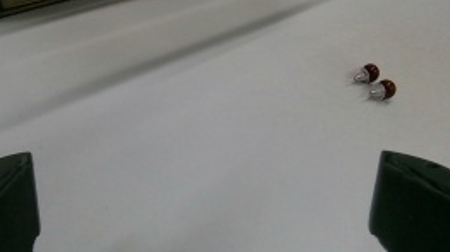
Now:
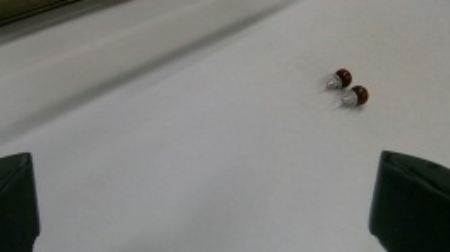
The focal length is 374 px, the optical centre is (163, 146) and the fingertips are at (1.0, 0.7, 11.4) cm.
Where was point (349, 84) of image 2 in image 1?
[377, 79]
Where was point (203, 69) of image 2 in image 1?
[234, 58]
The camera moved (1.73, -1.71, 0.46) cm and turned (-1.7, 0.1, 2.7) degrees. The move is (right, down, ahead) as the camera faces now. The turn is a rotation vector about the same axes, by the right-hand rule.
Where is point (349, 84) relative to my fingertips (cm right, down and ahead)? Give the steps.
Same point in image 1: (377, 79)
Lens distortion: small
With the camera's turn undone = (377, 79) rotated by (1.7, -0.1, -2.7) degrees = (374, 57)
Disparity in y = 57 - 84 = -27 px
Pixels from centre = 57 - 146 = -89 px
Depth = (focal length * move down - pixels from centre * move ahead) / disparity = (374 * (-1.71) - (-89) * 0.46) / (-27) = (-639.54 - (-40.94)) / (-27) = -598.6 / (-27) = 22.2 cm
Right of the camera = (x - centre x) * depth / focal length = (349 - 163) * 22.2 / 374 = 11.0 cm
Down from the camera = (y - centre y) * depth / focal length = (84 - 146) * 22.2 / 374 = -3.7 cm
From the fingertips = (right, down, depth) - fingertips = (11.0, -3.7, 22.2) - (1.0, 0.7, 11.4) = (10.0, -4.4, 10.8) cm
Would the fingertips close on that exact spot? no
